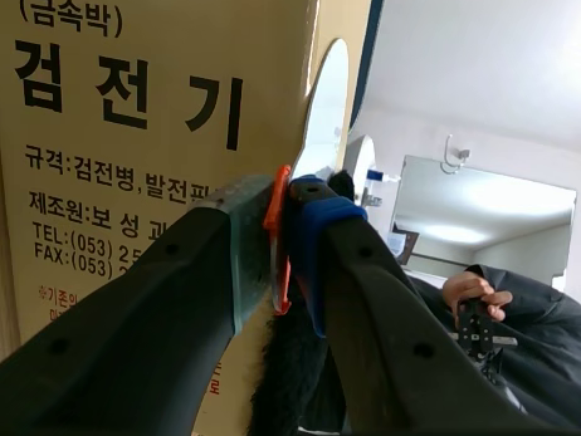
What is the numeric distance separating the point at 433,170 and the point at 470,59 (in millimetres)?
840

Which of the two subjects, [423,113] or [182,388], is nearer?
[182,388]

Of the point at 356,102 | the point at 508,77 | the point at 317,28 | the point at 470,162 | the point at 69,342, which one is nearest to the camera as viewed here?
the point at 69,342

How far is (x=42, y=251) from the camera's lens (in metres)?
0.178

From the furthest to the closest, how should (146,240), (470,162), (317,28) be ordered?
(470,162), (146,240), (317,28)

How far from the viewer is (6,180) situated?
170 millimetres

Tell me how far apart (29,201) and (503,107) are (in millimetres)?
2351

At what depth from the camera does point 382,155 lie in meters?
2.647

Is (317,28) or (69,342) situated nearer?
(69,342)

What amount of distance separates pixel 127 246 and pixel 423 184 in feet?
8.799

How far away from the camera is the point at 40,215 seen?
0.171 m

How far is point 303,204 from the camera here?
0.101 m

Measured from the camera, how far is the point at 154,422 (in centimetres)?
7.7

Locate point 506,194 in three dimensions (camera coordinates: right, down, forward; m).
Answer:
(1.165, -0.127, 2.576)

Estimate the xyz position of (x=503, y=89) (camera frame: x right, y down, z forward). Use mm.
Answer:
(927, -557, 2042)

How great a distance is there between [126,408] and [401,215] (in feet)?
9.500

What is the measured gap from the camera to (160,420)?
79 mm

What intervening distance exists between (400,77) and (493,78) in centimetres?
42.6

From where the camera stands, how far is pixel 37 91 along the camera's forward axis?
0.152m

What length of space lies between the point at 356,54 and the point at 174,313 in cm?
14.5

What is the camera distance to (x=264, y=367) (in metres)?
0.163

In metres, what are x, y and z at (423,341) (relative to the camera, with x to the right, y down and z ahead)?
(0.018, 0.017, 0.066)

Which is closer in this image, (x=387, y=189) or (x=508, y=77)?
(x=508, y=77)
